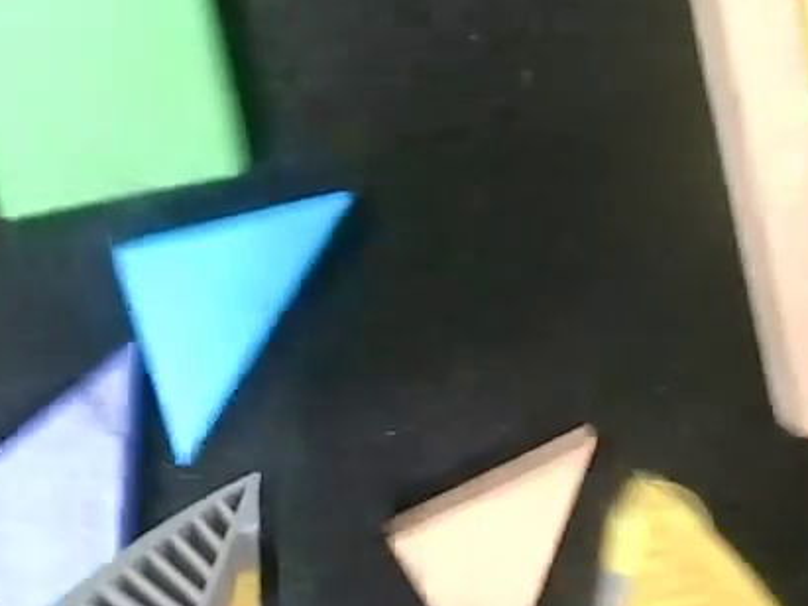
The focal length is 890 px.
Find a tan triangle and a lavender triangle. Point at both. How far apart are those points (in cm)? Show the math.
Tan triangle: at (490, 553), depth ≈ 13.8 cm
Lavender triangle: at (40, 494), depth ≈ 13.4 cm
Offset in the image plane ≈ 6.9 cm
Depth offset = 13.8 - 13.4 = 0.4 cm
Total distance = √(offset in the image plane² + depth offset²) = √(6.9² + 0.4²) = 6.9 cm
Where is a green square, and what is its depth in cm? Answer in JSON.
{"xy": [87, 61], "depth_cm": 11.7}
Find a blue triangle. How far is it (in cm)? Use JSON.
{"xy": [219, 305], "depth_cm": 12.4}
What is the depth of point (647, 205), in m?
0.127
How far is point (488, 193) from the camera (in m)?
0.128
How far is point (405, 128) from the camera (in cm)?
12.6
